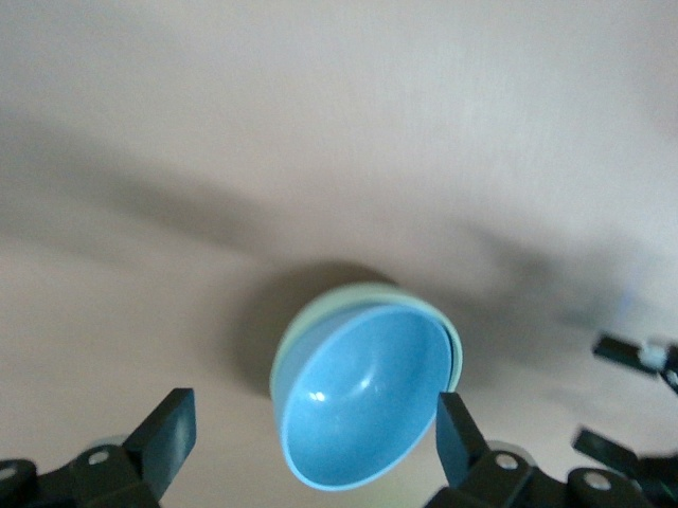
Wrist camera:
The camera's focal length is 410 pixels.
The gap from the gripper tips to the bowls at pixel 359,392 is around 17.1 cm.
